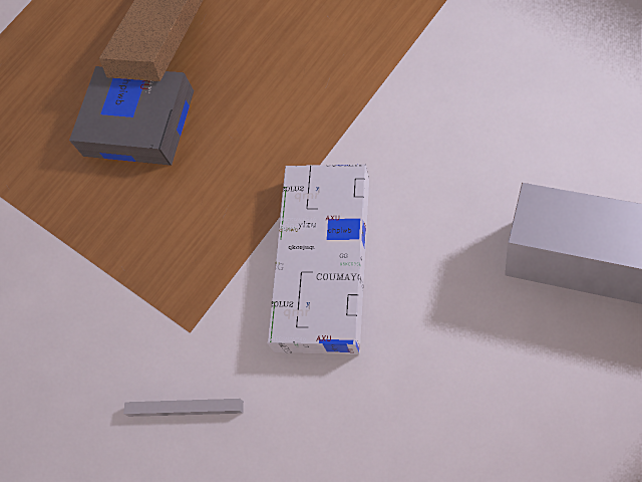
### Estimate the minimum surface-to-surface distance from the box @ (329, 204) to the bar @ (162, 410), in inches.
About 2 inches

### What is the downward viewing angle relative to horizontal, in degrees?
About 64°

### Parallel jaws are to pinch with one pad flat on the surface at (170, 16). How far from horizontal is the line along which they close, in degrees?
About 75°

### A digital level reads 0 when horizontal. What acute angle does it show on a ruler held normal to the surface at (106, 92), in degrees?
About 90°

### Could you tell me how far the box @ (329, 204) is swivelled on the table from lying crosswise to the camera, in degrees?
About 86°

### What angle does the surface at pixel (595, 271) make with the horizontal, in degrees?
About 90°

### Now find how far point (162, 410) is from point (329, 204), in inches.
About 9 inches

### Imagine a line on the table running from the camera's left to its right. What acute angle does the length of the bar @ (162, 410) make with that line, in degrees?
About 0°

